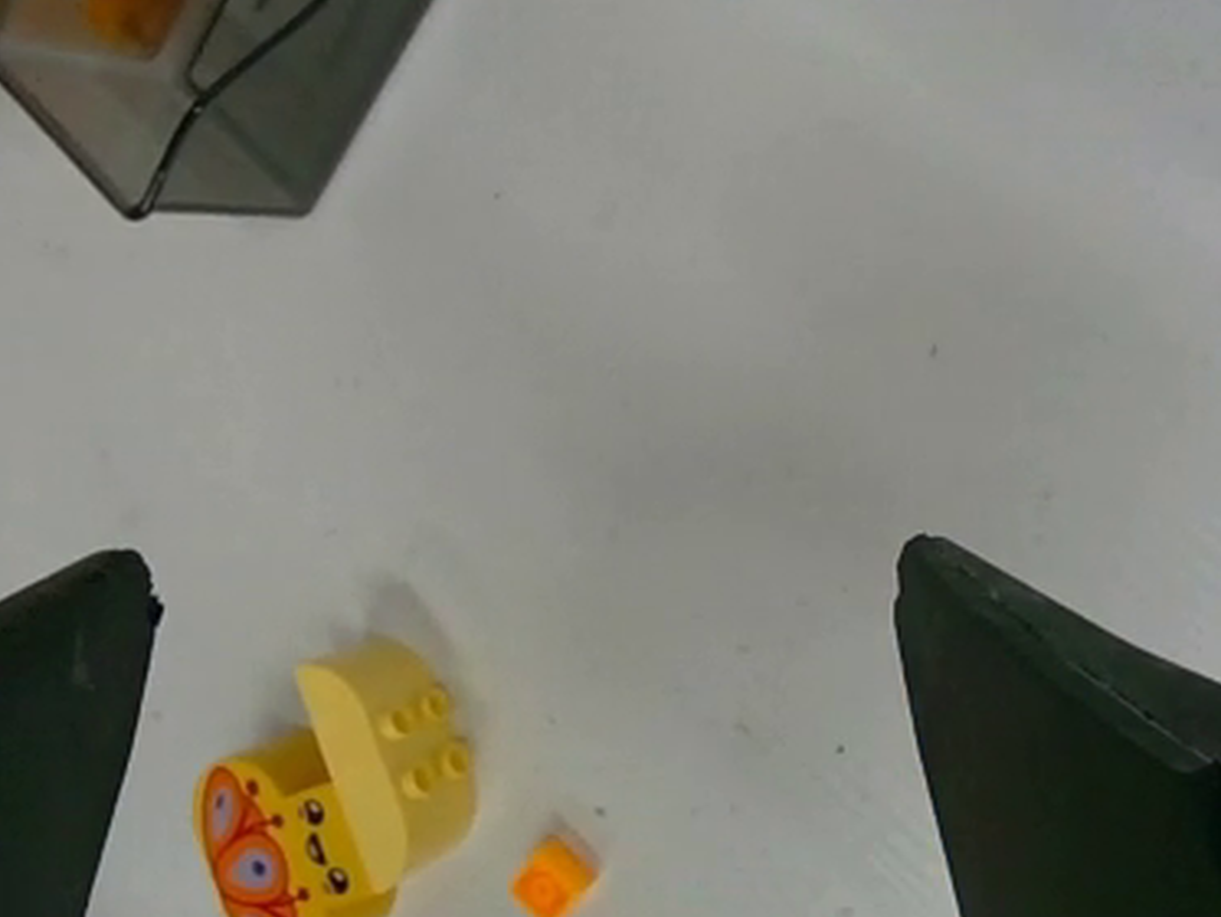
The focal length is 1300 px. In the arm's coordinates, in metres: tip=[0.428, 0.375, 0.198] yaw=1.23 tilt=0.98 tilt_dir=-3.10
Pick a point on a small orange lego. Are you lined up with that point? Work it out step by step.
Small orange lego: at (554, 879)
Going straight down, the gripper lands at: (900, 493)
Offset right in the picture ≈ -0.089 m
Offset up in the picture ≈ -0.101 m
Picture right, in the arm's axes = (cos(yaw), sin(yaw)) = (cos(1.23), sin(1.23)) = (0.334, 0.942)
Picture up, in the arm's axes = (-sin(yaw), cos(yaw)) = (-0.942, 0.334)
Move = offset right × picture right + offset up × picture up = -0.089 × (0.334, 0.942) + (-0.101) × (-0.942, 0.334) = (0.065, -0.118) m
New position = tip + move = (0.428, 0.375) + (0.065, -0.118) = (0.493, 0.257) m
Length of the move = √(0.065² + (-0.118)²) = 0.135 m
Lined up (within 0.02 m)? 0.135 ≥ 0.02, so no
